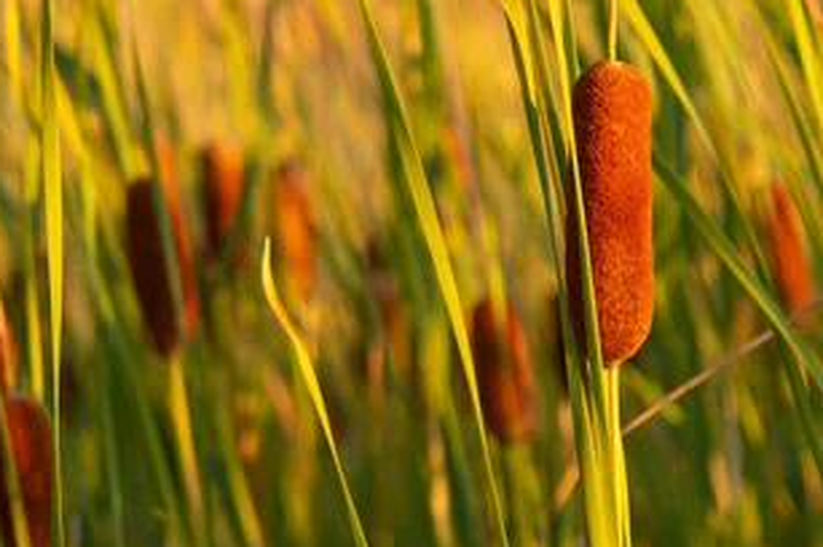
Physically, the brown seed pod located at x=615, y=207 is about 11.0 cm in length.
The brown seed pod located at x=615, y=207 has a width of 3.0 cm.
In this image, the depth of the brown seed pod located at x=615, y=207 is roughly 95.0 cm.
